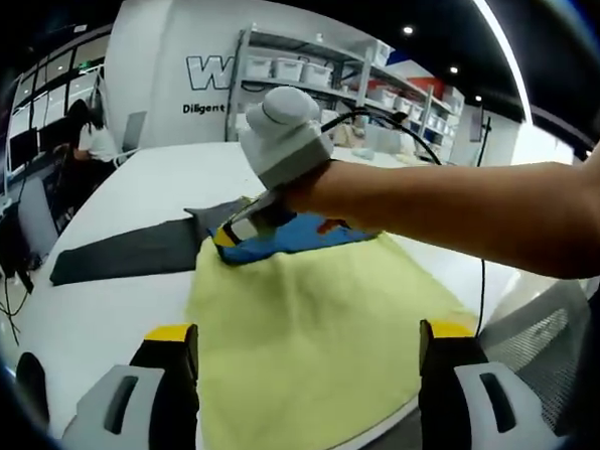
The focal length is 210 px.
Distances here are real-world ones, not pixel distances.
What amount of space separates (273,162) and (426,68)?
5.185m

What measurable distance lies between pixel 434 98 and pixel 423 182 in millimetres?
4275

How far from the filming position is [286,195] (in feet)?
0.603

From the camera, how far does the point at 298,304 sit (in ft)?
0.772

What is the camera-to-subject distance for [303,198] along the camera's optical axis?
0.590 ft

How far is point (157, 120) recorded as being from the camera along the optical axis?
189.6 cm

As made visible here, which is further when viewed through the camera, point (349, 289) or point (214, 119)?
point (214, 119)

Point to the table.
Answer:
(114, 300)

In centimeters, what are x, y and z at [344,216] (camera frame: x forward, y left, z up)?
(17.6, -3.7, 0.7)

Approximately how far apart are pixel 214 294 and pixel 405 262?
0.298 metres

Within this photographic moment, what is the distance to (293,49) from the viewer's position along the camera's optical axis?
6.739 feet

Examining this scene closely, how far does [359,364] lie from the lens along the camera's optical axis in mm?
174

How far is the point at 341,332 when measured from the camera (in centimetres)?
20.8

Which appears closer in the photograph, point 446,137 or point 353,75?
point 353,75

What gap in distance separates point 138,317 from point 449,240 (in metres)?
0.314

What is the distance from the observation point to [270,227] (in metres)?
0.202

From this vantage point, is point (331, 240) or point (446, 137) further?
point (446, 137)

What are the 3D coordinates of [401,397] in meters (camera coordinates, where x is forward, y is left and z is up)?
(0.138, -0.095, -0.165)
